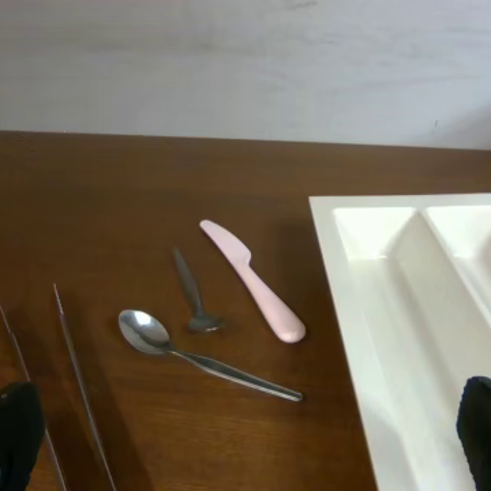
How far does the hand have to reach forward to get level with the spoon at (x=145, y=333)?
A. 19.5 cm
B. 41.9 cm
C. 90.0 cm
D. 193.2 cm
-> A.
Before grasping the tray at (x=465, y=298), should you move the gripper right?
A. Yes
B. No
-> A.
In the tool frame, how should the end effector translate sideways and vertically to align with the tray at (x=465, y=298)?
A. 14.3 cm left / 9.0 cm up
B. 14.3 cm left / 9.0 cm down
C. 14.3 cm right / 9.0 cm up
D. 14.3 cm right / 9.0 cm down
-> D.
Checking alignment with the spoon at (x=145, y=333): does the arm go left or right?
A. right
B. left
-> B.
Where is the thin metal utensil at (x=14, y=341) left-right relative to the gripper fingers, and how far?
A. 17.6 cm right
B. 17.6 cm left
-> B.
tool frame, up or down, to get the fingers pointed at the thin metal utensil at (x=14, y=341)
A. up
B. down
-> B.
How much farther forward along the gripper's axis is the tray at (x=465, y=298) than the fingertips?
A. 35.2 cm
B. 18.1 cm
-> B.
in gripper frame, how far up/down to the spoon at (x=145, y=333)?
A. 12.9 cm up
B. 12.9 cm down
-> B.
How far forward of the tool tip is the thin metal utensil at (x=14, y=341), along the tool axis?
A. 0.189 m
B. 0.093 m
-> A.
